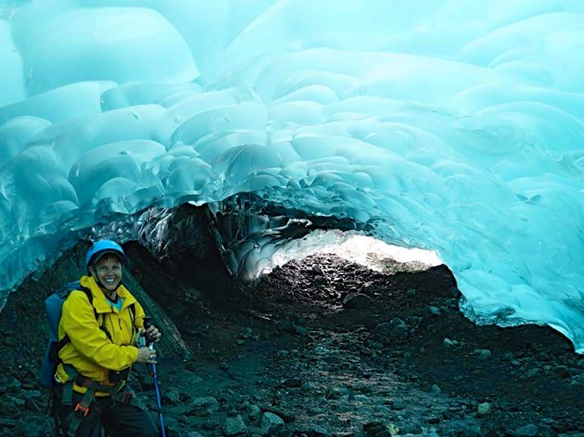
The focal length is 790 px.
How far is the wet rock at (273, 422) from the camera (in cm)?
770.3
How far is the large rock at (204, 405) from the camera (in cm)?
827.3
